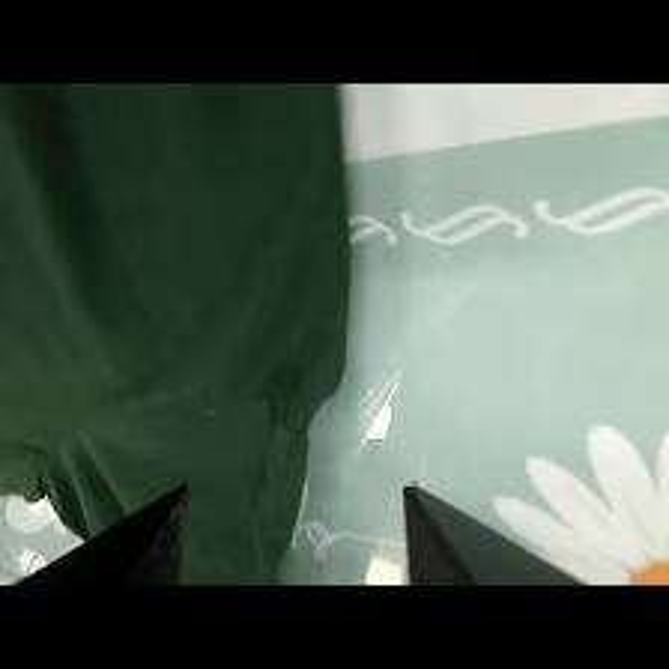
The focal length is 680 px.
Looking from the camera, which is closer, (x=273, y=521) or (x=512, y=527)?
(x=512, y=527)

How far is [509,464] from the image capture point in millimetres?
206

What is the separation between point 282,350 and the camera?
0.769 feet

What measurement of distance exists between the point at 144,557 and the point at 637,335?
0.126 m

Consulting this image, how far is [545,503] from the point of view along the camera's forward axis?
8.11 inches

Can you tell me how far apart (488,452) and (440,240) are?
2.70 inches

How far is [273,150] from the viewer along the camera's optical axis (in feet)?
0.641

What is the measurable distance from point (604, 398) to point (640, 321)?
24 millimetres

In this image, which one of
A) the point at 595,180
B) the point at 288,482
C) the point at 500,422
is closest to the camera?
the point at 595,180

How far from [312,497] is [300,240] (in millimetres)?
109

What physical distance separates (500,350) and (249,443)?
0.379 ft

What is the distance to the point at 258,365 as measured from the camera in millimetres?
243

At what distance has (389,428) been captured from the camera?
227mm

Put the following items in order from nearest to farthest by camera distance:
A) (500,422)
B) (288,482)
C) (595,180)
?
1. (595,180)
2. (500,422)
3. (288,482)

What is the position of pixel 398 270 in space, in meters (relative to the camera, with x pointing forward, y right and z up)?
(0.194, 0.031, 0.029)

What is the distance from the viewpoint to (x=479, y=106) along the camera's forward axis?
158 millimetres

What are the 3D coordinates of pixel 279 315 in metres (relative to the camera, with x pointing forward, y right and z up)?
(0.228, -0.004, 0.019)

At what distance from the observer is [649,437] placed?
17.6 centimetres

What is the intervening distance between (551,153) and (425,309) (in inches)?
2.16

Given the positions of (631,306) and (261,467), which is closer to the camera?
(631,306)

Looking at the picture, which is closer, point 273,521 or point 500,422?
point 500,422

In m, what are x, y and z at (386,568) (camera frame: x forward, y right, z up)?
(0.264, 0.037, -0.076)

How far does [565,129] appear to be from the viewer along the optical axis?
151mm
